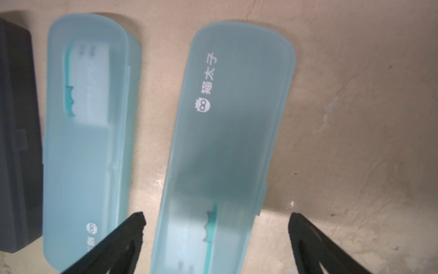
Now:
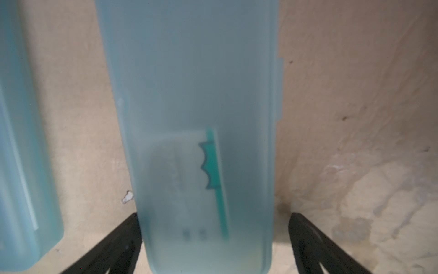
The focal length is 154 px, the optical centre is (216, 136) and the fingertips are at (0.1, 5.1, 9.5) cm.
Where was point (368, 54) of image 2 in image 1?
[348, 177]
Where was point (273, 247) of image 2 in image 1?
out of view
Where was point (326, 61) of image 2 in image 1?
[319, 177]
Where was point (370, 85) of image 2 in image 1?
[350, 196]
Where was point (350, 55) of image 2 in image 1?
[336, 176]
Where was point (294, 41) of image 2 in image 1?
[298, 162]
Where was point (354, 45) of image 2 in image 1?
[338, 170]
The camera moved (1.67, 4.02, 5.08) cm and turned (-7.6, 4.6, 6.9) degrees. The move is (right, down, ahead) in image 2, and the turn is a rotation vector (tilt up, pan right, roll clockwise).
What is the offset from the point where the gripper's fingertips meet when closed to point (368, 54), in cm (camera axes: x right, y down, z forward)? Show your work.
Match in image 1: (348, 177)
Lens distortion: small, but non-square pixels can throw off triangulation
Depth ≈ 7.8 cm
Right of the camera ≈ 7.7 cm
Down from the camera ≈ -3.9 cm
Offset = (right, down, depth) - fingertips = (7.7, -3.9, 7.8) - (0.1, 5.1, 9.5) = (7.6, -9.0, -1.7) cm
Would the fingertips close on that exact spot? no
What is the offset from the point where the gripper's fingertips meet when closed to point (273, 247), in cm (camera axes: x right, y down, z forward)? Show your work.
Match in image 1: out of view, so can't triangulate
Depth ≈ 10.7 cm
Right of the camera ≈ 4.0 cm
Down from the camera ≈ 7.2 cm
Offset = (right, down, depth) - fingertips = (4.0, 7.2, 10.7) - (0.1, 5.1, 9.5) = (3.9, 2.1, 1.2) cm
Would the fingertips close on that exact spot? no
